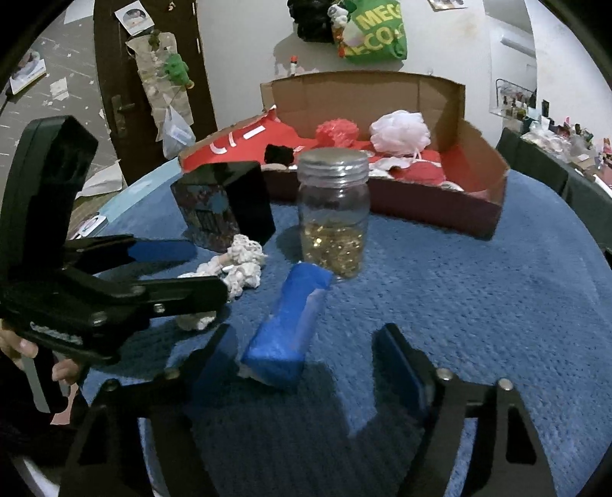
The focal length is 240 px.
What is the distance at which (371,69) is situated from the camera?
0.842 metres

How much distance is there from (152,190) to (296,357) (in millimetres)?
424

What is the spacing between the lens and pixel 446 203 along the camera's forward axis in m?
0.154

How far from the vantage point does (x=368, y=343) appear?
0.116 m

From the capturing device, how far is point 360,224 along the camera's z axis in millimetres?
131

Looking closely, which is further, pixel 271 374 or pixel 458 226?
pixel 458 226

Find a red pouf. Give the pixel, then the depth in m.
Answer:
[336,130], 0.308 m

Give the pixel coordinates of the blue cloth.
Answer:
[478, 306]

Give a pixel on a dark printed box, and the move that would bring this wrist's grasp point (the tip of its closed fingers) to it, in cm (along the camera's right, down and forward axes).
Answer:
(225, 206), offset (-5.4, -7.5, 1.6)

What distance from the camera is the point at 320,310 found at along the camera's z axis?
129 mm

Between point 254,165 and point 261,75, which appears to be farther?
point 261,75

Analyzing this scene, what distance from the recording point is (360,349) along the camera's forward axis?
0.375ft

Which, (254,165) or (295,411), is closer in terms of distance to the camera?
(295,411)

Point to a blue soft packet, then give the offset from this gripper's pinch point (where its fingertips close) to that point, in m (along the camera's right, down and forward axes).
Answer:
[287, 325], offset (-0.010, -0.007, -0.018)

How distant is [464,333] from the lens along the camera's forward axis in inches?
4.26

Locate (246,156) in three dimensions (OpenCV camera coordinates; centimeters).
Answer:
(-9.3, -17.1, 33.1)

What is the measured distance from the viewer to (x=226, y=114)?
1.325m

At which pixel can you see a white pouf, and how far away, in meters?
[399,131], 0.270 meters

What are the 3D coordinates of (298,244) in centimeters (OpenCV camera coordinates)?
(-0.6, -1.6, 18.2)

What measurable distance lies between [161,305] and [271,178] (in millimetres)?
158

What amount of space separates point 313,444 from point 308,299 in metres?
0.074

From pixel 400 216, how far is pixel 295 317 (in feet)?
0.439
